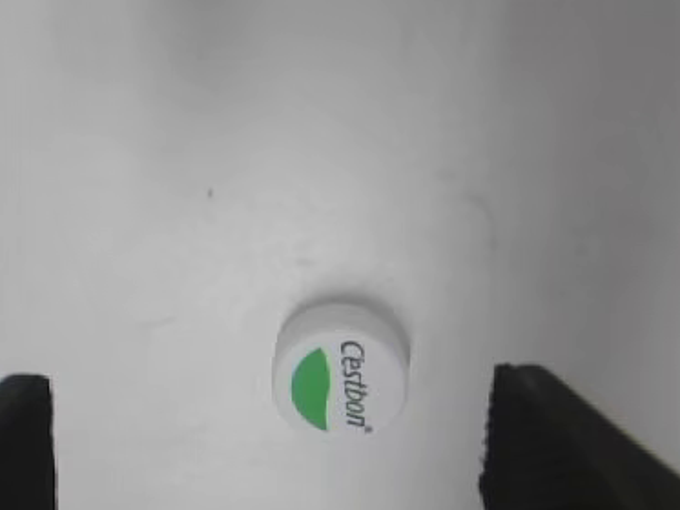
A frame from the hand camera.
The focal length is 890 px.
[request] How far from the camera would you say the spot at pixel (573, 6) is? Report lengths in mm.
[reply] 184 millimetres.
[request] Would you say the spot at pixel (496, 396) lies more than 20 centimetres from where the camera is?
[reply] No.
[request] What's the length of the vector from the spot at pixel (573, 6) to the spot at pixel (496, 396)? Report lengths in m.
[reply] 0.100 metres.
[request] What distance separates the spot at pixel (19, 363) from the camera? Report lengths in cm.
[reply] 21.7 centimetres.
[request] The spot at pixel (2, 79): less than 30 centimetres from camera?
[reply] Yes.
